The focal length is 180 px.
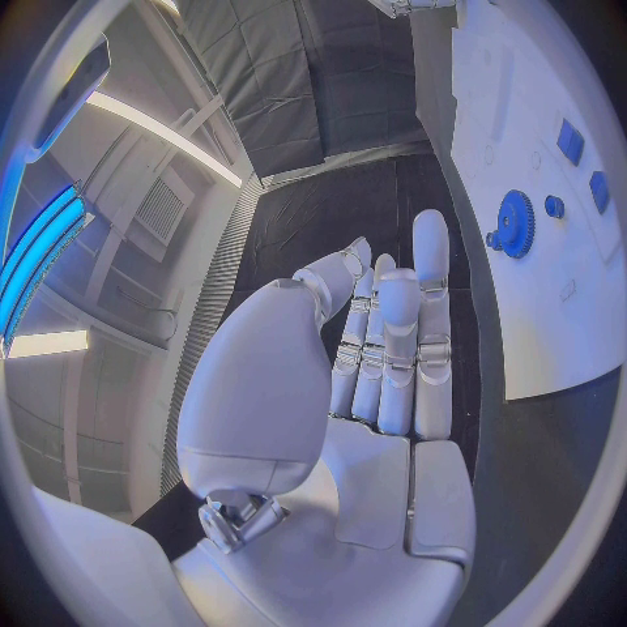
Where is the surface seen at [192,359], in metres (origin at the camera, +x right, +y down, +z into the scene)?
(-0.865, 0.248, 1.046)

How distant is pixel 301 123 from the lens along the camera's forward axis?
876 mm

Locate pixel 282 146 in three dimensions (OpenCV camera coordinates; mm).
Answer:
(-237, -930, 1008)

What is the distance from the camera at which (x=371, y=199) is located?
86.5cm

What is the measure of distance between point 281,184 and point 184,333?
120.7 centimetres

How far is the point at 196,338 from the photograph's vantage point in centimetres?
108.6

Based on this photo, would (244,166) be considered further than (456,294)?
Yes

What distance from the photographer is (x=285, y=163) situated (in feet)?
3.663

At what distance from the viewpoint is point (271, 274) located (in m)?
0.963

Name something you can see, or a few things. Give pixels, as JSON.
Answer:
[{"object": "gear", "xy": [512, 222]}]

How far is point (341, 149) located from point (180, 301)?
5.373ft

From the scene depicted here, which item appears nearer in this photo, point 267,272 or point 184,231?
point 267,272

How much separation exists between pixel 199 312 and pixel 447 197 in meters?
1.686

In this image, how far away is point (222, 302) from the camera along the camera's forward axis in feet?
3.518

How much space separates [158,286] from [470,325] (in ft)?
7.547

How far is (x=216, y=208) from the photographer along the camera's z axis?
1.597m

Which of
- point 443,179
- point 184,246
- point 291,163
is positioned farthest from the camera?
point 184,246

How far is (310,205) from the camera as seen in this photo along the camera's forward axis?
1.024 metres
